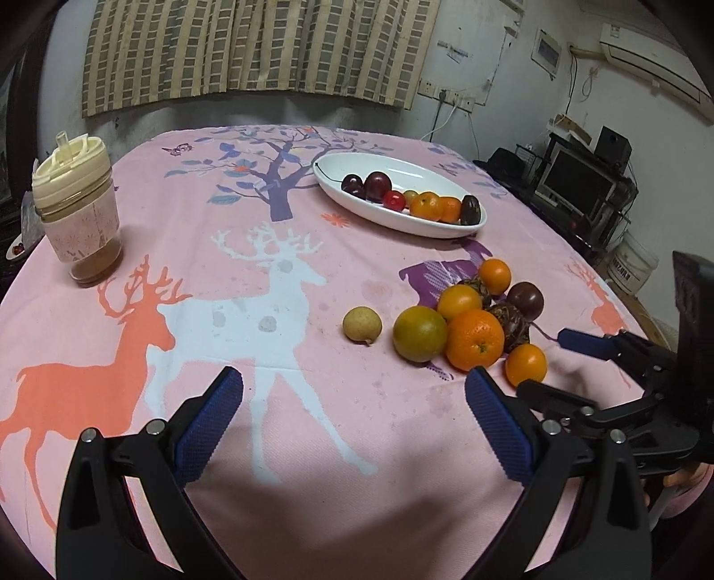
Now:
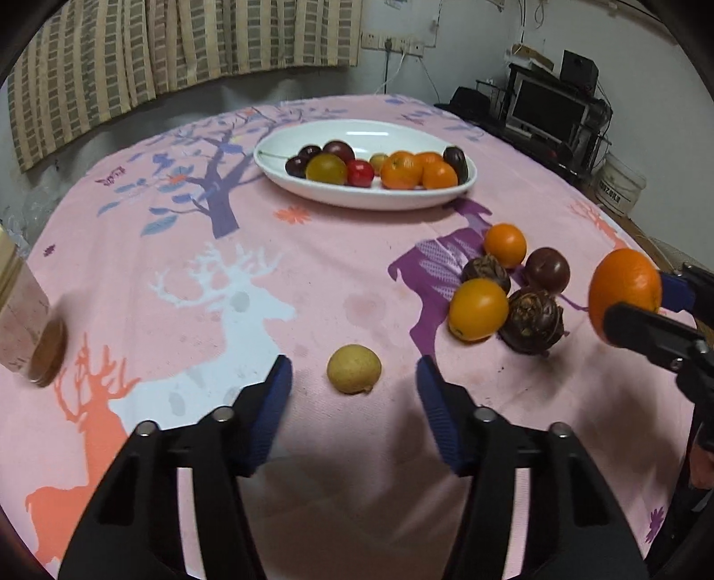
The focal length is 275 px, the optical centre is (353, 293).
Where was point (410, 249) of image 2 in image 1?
[419, 263]
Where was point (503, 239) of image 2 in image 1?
[493, 270]
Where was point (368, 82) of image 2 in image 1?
[417, 127]
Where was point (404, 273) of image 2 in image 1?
[411, 278]
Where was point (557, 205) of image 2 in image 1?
[555, 262]
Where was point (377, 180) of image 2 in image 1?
[406, 211]
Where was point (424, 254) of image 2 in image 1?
[429, 269]
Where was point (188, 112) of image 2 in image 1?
[250, 113]
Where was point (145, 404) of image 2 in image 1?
[191, 313]
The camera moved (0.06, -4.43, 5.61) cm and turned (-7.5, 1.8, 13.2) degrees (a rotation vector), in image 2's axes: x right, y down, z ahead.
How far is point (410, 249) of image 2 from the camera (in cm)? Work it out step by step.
Match in image 1: (419, 263)
Lens distortion: small
Without the rotation = (419, 263) rotated by (7.5, -1.8, -13.2) degrees = (399, 213)
Parallax in y = 213 - 249 = -36 px
Pixels from centre = 213 - 293 = -80 px
Depth = (focal length * move down - pixels from centre * move ahead) / parallax = (275 * (-4.43) - (-80) * 5.61) / (-36) = (-1218.25 - (-448.8)) / (-36) = -769.45 / (-36) = 21.4 cm
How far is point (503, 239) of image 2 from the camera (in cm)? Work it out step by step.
Match in image 1: (493, 270)
Lens distortion: too large to triangulate
Depth ≈ 19.1 cm
